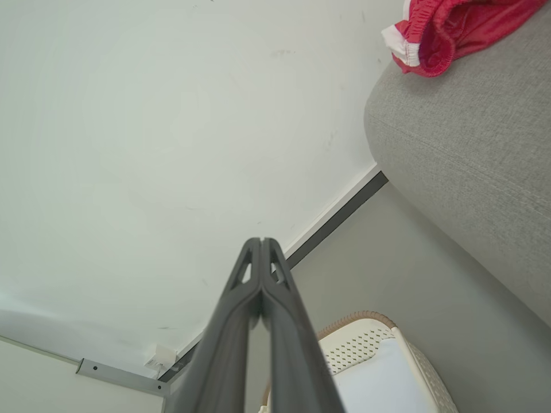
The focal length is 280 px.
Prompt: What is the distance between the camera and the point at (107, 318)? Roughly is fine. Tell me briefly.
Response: 910 millimetres or so.

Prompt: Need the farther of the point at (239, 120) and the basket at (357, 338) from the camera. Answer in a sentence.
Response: I'd go with the point at (239, 120).

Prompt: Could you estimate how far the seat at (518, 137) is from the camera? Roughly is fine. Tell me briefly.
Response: Close to 209 millimetres.

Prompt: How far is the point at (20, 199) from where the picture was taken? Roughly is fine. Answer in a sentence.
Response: I'd say 669 millimetres.

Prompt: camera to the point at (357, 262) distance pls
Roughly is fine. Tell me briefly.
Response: Approximately 712 millimetres.

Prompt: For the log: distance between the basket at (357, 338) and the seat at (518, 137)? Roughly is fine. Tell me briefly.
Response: 392 millimetres

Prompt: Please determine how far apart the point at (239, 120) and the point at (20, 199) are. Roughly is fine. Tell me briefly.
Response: Somewhere around 584 millimetres.

